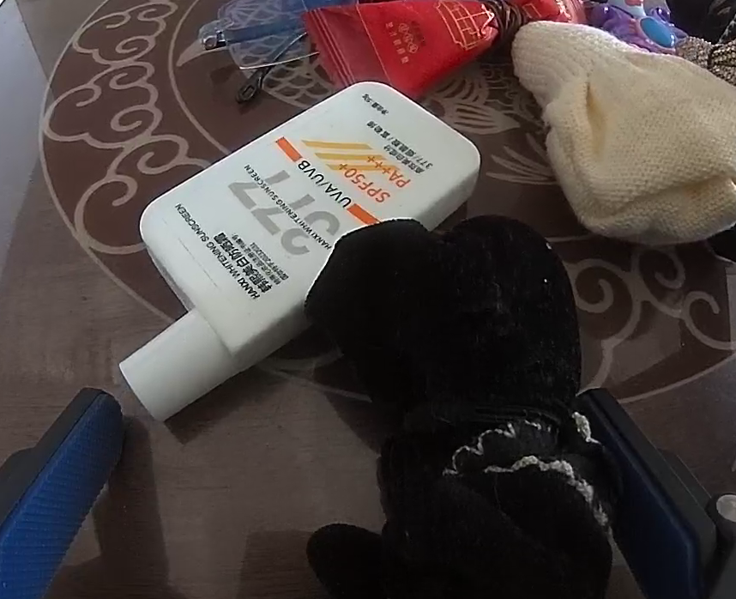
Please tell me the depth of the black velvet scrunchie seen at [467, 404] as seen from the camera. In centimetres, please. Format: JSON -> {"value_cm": 9.1}
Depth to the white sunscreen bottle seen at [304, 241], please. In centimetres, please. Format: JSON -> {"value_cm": 12.3}
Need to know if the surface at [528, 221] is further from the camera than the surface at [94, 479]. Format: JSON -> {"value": true}
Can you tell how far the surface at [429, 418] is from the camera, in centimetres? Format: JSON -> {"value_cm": 8.9}
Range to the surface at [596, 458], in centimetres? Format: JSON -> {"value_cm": 9.0}
